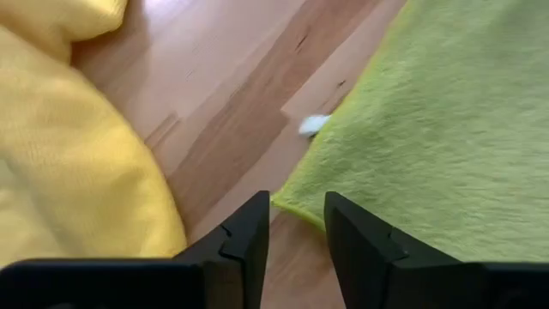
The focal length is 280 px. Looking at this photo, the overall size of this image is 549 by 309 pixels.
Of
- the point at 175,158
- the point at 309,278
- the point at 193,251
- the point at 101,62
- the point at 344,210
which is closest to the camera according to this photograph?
the point at 193,251

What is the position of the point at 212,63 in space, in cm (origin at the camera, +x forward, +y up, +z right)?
(19.6, 6.6, -4.5)

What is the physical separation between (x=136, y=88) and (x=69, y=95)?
0.161 ft

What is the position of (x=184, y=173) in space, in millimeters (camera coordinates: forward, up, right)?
(178, -11, -59)

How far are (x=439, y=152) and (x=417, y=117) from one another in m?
0.025

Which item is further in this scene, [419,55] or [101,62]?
[101,62]

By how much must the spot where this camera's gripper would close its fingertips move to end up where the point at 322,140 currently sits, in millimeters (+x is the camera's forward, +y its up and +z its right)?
(48, 28, 16)

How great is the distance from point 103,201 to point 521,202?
23.1 cm

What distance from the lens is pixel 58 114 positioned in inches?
5.63

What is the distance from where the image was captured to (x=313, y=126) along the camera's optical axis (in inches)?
6.93

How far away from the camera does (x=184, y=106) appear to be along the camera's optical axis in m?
0.190

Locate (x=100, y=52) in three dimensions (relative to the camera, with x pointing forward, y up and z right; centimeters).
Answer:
(20.7, 7.8, -13.2)

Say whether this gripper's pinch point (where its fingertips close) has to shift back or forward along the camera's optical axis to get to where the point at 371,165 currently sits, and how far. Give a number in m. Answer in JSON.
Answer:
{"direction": "forward", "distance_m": 0.049}

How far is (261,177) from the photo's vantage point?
0.174 metres

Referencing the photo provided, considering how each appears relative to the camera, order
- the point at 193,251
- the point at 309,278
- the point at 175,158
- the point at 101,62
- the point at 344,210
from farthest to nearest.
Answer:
the point at 101,62 > the point at 175,158 > the point at 309,278 > the point at 344,210 > the point at 193,251

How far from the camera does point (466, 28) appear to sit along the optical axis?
0.609 ft

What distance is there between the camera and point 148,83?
0.197 meters

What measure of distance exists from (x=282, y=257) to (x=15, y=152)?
148mm

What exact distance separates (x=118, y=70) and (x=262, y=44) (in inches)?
4.22

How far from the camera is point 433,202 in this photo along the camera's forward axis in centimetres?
15.9

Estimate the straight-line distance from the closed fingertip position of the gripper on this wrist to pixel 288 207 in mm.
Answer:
43

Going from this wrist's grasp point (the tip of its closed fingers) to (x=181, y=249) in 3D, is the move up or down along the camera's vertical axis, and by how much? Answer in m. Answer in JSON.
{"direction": "down", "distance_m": 0.033}

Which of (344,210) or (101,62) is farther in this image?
(101,62)

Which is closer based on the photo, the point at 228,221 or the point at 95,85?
the point at 228,221

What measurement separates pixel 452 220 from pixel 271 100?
13.0cm

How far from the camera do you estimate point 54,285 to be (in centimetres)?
3.4

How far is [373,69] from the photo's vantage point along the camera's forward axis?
18.3 cm
